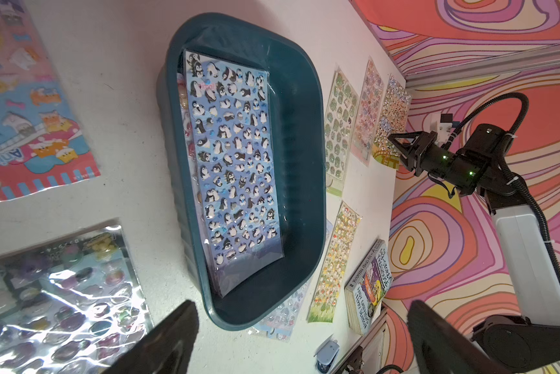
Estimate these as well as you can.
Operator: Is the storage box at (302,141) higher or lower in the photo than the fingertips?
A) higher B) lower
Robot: A
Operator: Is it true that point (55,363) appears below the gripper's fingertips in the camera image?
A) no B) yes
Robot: B
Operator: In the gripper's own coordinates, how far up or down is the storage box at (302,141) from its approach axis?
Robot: 1.6 cm up
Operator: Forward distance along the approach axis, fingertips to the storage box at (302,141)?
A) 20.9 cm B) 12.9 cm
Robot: A
